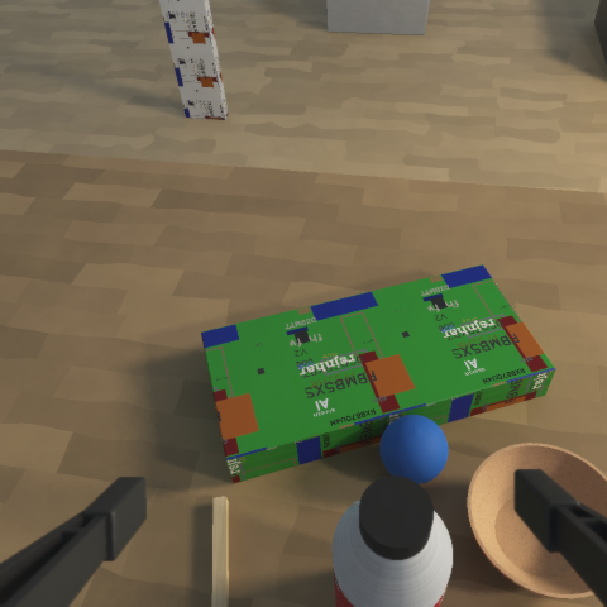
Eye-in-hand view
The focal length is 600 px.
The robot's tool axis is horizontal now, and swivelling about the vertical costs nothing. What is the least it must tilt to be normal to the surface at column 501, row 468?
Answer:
around 29 degrees
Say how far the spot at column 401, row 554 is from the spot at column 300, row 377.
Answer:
around 185 millimeters
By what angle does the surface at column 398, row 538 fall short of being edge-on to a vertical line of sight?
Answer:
around 90 degrees
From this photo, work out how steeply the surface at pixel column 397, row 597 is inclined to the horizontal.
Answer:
around 61 degrees
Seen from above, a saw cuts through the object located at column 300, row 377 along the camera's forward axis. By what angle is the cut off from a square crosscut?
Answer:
around 15 degrees
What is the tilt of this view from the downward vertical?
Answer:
around 43 degrees
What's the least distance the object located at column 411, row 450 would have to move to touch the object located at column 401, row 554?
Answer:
around 43 millimeters
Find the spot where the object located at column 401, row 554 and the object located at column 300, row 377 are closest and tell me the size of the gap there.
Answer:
around 73 millimeters
